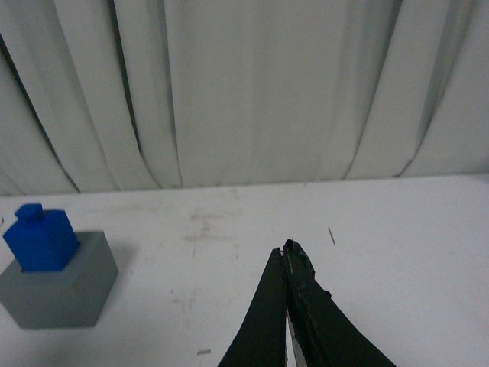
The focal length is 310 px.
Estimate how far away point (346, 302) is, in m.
0.394
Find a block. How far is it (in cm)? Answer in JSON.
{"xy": [43, 242], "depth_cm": 32.4}
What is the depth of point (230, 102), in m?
0.500
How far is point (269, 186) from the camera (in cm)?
62.9
